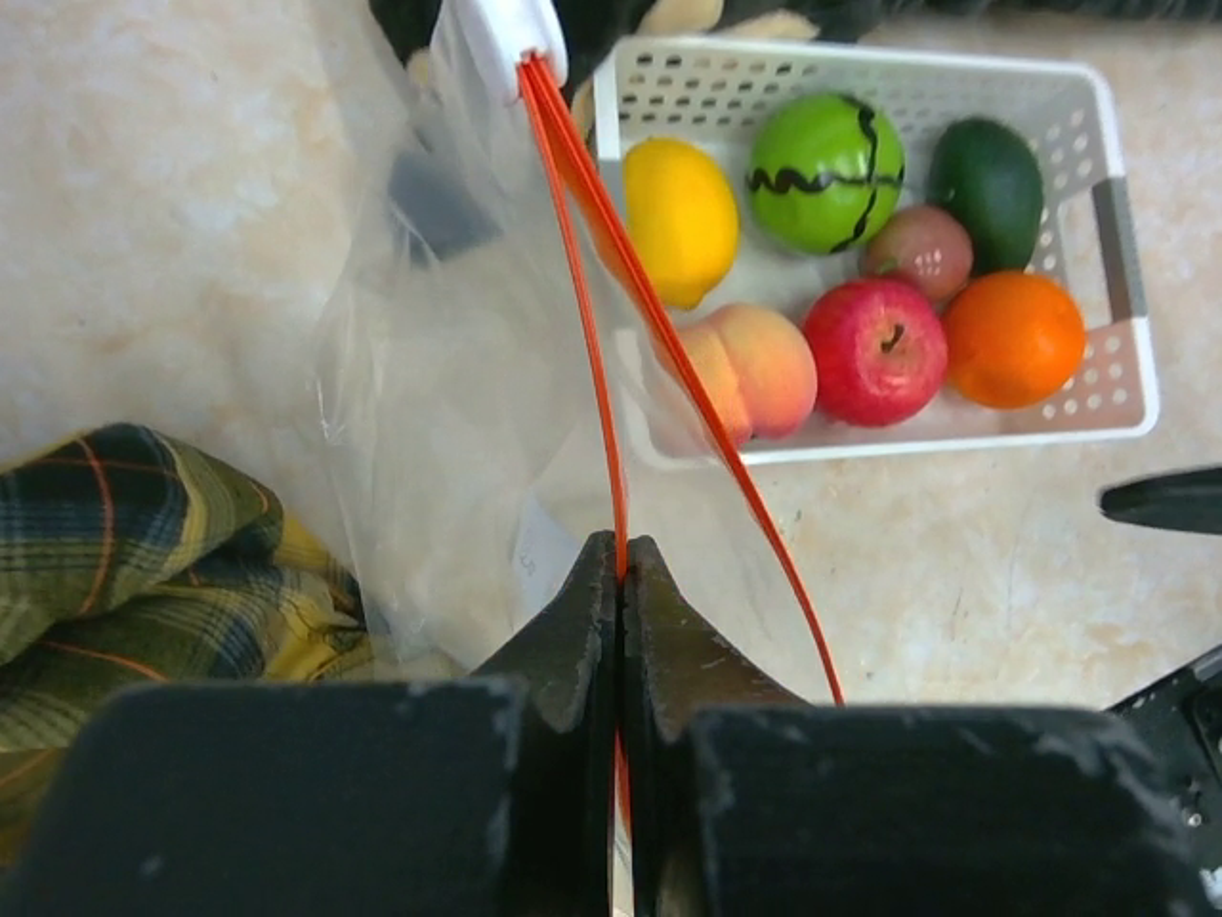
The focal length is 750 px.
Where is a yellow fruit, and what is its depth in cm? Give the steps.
Position in the image: (680, 199)
Endpoints: (678, 143), (687, 309)
Apparent size = sqrt((687 - 678)**2 + (309 - 143)**2) = 166 px
Physical size ~ 8.2 cm
Distance = focal length * physical size / apparent size = 750 * 8.2 / 166 = 37.0 cm
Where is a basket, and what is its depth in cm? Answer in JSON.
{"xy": [707, 94], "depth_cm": 39.4}
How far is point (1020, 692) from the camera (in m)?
0.453
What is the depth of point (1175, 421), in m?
0.502
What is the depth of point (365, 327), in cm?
39.1
